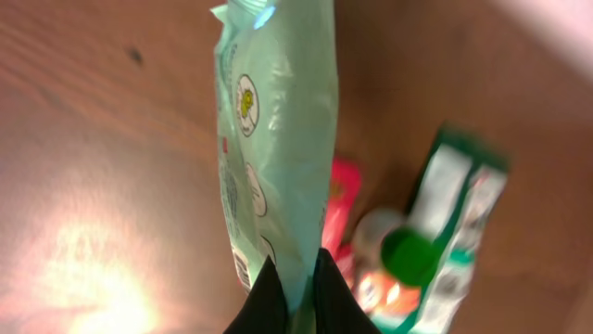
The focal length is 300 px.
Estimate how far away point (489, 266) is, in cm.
45.6
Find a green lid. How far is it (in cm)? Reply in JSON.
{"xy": [410, 256], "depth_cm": 30.8}
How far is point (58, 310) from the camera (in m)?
0.303
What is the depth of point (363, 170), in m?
0.370
